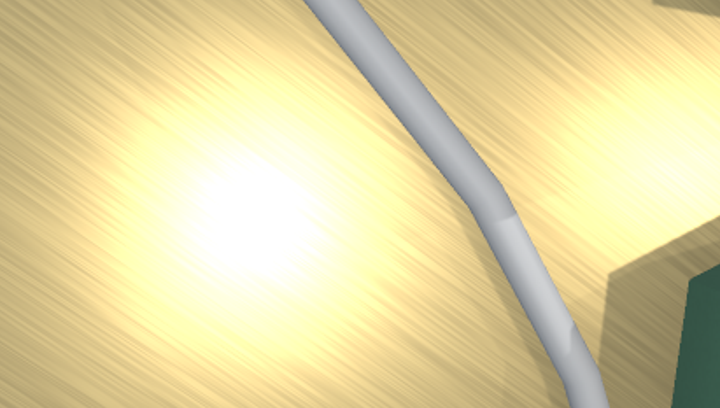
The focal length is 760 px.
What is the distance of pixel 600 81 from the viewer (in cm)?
11.7

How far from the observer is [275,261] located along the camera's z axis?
11.2 cm

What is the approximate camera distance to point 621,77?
117mm

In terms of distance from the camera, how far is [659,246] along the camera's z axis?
4.78 inches

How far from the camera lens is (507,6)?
0.113 metres

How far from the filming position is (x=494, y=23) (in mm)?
113

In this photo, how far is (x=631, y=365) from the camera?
0.405 ft
